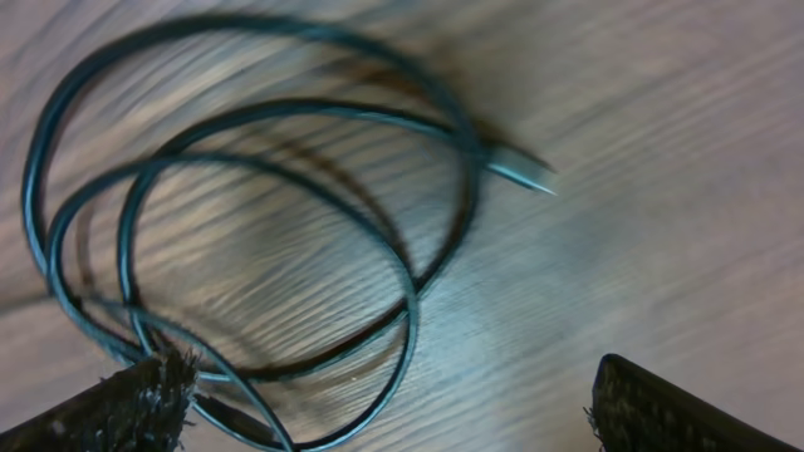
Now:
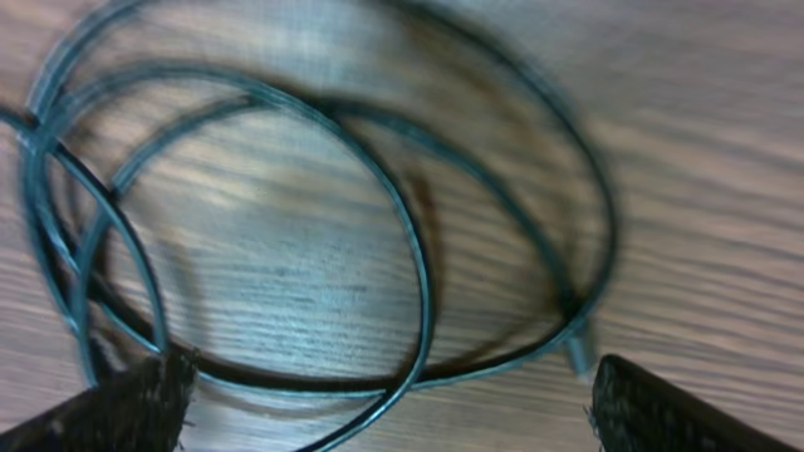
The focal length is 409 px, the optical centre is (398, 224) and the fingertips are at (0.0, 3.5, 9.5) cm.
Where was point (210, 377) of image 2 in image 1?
[288, 375]
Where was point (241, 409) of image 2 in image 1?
[335, 385]
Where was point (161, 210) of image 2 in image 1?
[166, 291]
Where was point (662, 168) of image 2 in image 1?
out of view
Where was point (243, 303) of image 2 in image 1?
[267, 312]
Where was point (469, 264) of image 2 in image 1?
[379, 172]
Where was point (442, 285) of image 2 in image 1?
[375, 200]
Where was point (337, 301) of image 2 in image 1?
[321, 267]
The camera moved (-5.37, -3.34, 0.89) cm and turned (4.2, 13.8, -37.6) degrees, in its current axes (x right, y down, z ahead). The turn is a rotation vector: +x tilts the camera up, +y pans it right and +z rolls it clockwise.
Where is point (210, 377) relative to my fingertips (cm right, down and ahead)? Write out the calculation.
In image 1: (288, 375)
Lens distortion: small
Without the rotation = (288, 375) rotated by (-4.2, -13.8, 37.6) degrees = (81, 280)
Parallax in x = 81 - 210 = -129 px
Pixels from centre = 81 - 398 = -317 px
Depth = (focal length * move right - pixels from centre * move ahead) / parallax = (409 * (-5.37) - (-317) * 0.89) / (-129) = (-2196.33 - (-282.13)) / (-129) = -1914.2 / (-129) = 14.8 cm
Right of the camera = (x - centre x) * depth / focal length = (210 - 398) * 14.8 / 409 = -6.8 cm
Down from the camera = (y - centre y) * depth / focal length = (377 - 224) * 14.8 / 409 = 5.5 cm
Offset = (right, down, depth) - fingertips = (-6.8, 5.5, 14.8) - (0.0, 3.5, 9.5) = (-6.8, 2.0, 5.3) cm
Between the fingers? no
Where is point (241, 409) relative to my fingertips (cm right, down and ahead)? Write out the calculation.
In image 1: (335, 385)
Lens distortion: small
Without the rotation = (335, 385) rotated by (-4.2, -13.8, 37.6) degrees = (121, 321)
Parallax in x = 121 - 241 = -120 px
Pixels from centre = 121 - 398 = -277 px
Depth = (focal length * move right - pixels from centre * move ahead) / parallax = (409 * (-5.37) - (-277) * 0.89) / (-120) = (-2196.33 - (-246.53)) / (-120) = -1949.8 / (-120) = 16.2 cm
Right of the camera = (x - centre x) * depth / focal length = (241 - 398) * 16.2 / 409 = -6.2 cm
Down from the camera = (y - centre y) * depth / focal length = (409 - 224) * 16.2 / 409 = 7.3 cm
Offset = (right, down, depth) - fingertips = (-6.2, 7.3, 16.2) - (0.0, 3.5, 9.5) = (-6.2, 3.8, 6.7) cm
Between the fingers? no
